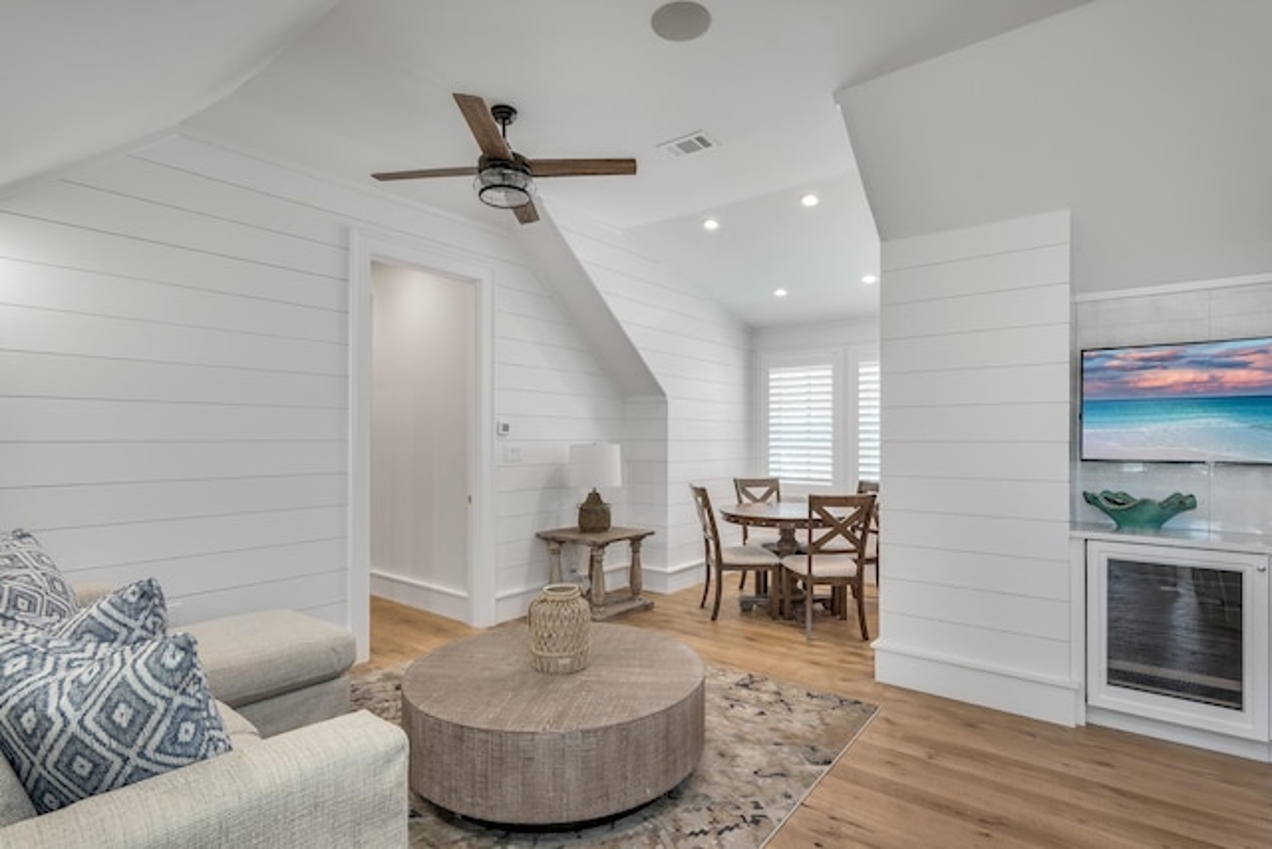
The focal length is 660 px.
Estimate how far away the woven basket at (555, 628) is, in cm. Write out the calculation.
Edges: (559, 583), (559, 675)
Actual size ≈ 34.3 cm
Size in pixels = 675 - 583 = 92 px
Distance = focal length * actual size / size in pixels = 660 * 34.3 / 92 = 246.1 cm
